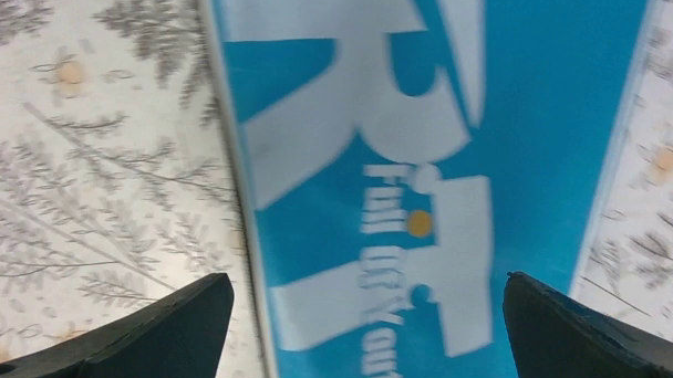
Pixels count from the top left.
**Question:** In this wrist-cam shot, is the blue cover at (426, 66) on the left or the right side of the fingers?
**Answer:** right

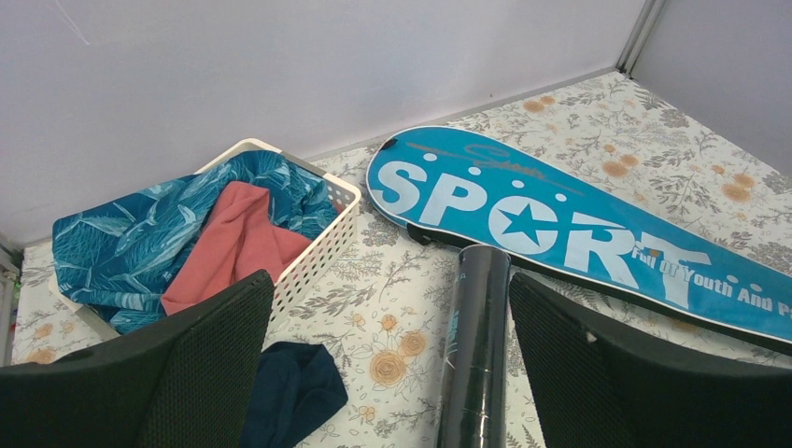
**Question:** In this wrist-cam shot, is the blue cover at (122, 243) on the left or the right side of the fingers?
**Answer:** left

